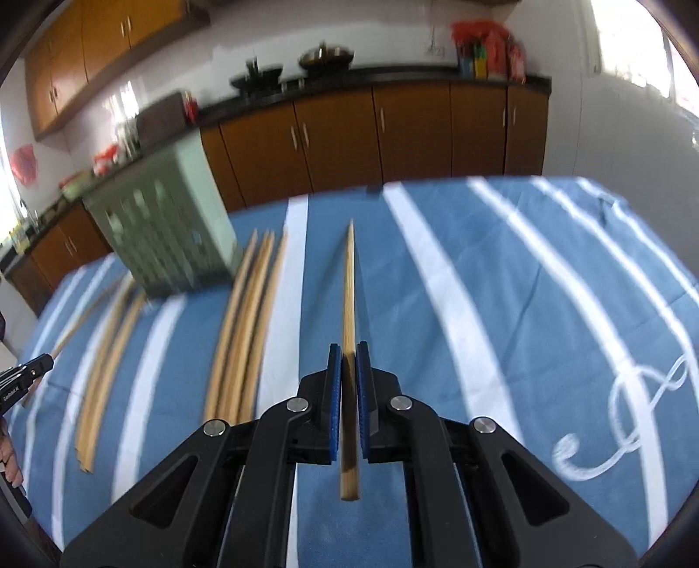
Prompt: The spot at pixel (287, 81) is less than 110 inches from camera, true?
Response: yep

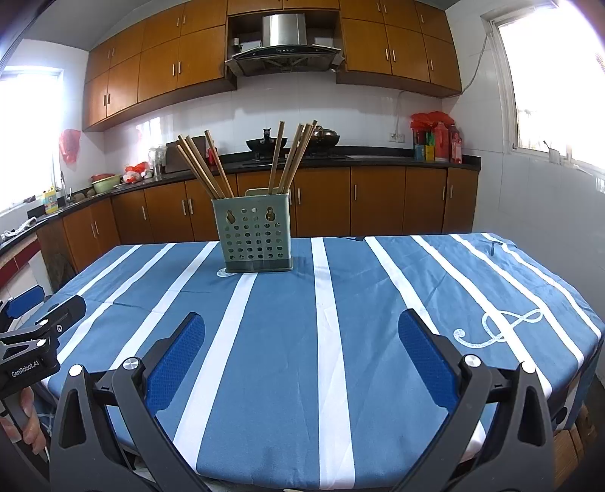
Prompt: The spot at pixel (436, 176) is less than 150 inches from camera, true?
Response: yep

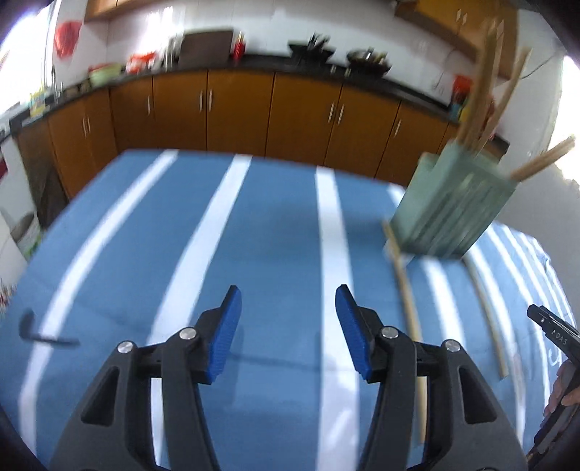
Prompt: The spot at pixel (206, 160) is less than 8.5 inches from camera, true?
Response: nope

